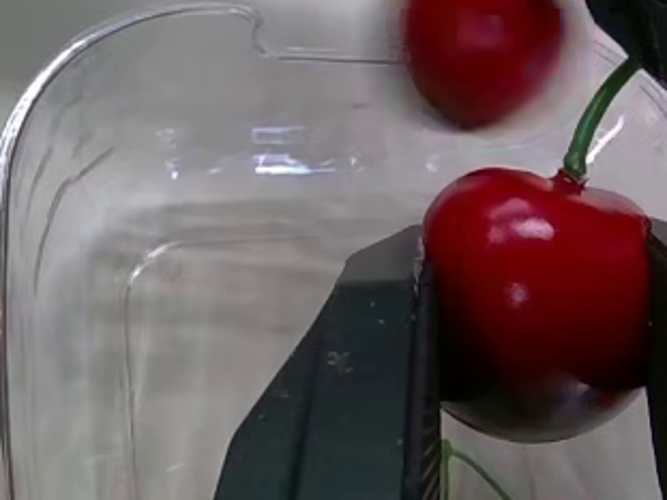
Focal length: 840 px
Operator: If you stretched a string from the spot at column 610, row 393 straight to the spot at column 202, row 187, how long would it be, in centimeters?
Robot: Roughly 16.9 centimeters.
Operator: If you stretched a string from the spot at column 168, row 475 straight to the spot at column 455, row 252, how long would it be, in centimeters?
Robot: Roughly 14.8 centimeters.
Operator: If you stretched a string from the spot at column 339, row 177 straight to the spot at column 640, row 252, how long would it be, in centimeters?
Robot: Roughly 16.8 centimeters.
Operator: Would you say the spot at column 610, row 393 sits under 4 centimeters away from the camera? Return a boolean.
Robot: false
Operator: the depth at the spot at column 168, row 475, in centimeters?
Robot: Roughly 21.3 centimeters.
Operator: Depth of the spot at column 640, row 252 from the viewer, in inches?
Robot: The spot at column 640, row 252 sits about 3.3 inches away.
